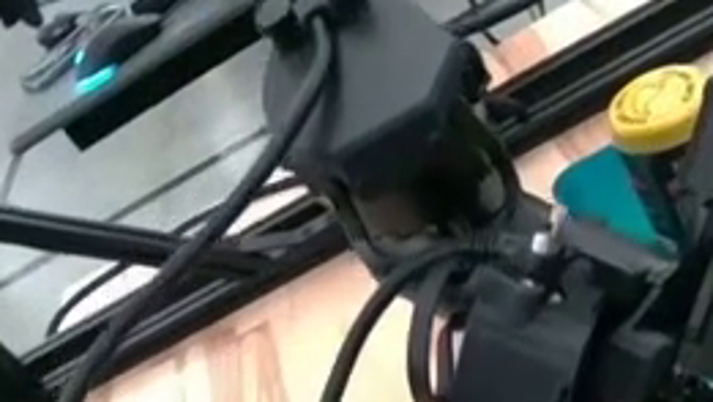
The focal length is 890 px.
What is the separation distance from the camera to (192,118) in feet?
10.794

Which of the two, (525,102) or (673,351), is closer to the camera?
(673,351)

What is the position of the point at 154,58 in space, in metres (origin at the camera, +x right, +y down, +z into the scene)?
(-0.230, -0.159, 1.044)

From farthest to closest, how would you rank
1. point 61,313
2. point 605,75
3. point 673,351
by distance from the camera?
point 61,313 → point 605,75 → point 673,351

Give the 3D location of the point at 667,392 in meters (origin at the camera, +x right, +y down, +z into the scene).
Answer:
(0.096, 0.059, 0.267)

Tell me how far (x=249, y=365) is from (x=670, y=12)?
398 mm

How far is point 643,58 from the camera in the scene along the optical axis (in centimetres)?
62.6

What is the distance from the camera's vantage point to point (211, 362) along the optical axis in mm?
633

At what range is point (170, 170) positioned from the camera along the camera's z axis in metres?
3.039

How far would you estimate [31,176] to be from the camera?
11.945ft

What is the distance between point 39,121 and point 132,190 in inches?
80.65

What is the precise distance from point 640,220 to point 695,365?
0.233 metres

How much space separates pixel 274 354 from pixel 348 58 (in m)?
0.360

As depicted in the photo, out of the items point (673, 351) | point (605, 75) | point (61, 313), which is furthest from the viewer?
point (61, 313)

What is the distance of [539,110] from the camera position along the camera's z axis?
2.106ft

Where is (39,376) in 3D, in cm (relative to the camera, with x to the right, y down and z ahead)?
(-25.2, 14.0, 69.9)

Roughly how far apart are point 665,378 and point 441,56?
0.119 metres

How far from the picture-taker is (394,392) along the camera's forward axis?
0.514 meters

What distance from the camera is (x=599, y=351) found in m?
0.267

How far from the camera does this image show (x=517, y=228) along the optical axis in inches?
11.98

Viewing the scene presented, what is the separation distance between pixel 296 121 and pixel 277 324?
380 mm
